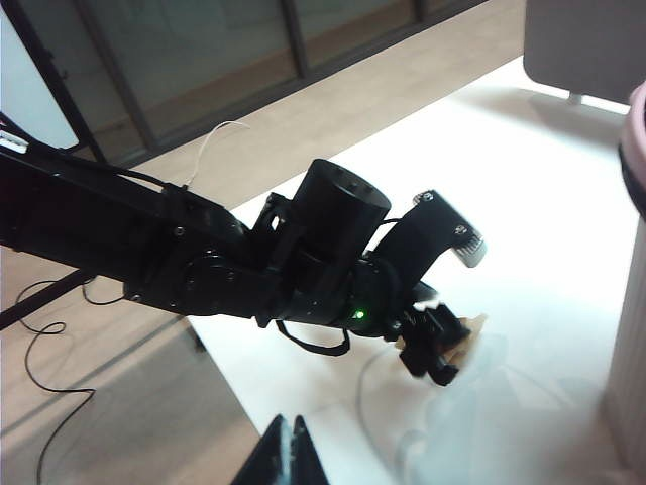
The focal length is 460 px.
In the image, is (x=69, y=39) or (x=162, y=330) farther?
(x=69, y=39)

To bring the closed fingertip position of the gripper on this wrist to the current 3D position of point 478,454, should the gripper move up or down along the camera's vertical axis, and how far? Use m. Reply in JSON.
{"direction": "down", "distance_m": 0.137}

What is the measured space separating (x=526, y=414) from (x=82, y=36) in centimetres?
263.3

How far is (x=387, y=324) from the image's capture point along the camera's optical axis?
0.365 metres

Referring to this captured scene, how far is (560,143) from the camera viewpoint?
2.257 feet

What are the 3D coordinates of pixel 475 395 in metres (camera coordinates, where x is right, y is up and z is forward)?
(0.133, -0.140, 0.417)

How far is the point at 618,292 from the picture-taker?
47.0cm

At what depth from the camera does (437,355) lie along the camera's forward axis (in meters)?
0.364

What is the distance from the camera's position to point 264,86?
2.952 m

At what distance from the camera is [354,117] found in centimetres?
257.4

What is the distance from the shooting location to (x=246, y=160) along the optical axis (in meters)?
2.448

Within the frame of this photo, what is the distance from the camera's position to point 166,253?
10.31 inches

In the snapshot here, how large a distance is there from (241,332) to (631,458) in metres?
0.380

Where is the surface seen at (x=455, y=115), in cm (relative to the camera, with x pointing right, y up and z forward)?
(22.5, 22.2, 81.7)

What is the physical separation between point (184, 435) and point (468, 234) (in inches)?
47.81

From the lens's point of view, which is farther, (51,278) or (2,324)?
(51,278)

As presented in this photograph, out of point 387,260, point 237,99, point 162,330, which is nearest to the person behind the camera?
point 387,260

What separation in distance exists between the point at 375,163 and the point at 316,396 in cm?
42.1

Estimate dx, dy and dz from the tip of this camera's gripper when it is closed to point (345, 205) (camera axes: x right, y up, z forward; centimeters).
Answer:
(1.9, 5.9, 18.4)

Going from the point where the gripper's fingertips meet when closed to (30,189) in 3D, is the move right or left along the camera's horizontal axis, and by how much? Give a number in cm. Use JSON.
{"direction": "left", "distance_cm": 13.7}

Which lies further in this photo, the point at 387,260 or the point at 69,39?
the point at 69,39

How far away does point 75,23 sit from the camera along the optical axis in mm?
2256

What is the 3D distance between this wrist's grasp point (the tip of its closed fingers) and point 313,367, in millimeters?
390

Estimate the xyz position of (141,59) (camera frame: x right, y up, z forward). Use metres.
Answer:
(-1.008, 0.980, 2.488)

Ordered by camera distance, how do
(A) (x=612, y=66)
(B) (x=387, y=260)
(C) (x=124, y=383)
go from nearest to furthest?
1. (B) (x=387, y=260)
2. (A) (x=612, y=66)
3. (C) (x=124, y=383)

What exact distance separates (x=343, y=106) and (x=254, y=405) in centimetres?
245.1

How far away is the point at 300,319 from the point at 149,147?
2.645 meters
